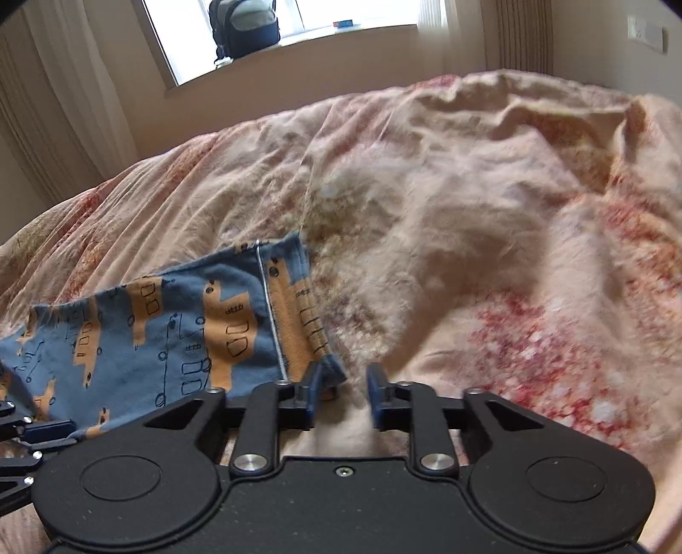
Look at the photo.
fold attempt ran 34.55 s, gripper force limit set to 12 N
In this picture, how far from the camera is the spot at <128, 341>?

22.5 cm

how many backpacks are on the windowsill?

There is one backpack on the windowsill.

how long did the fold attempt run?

34.55 s

Tell me the distance between the camera and point <284, 33>.

132.2 cm

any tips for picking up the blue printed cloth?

pinch a raised fold, lift gently

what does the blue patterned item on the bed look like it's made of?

It looks like soft woven or knit fabric.

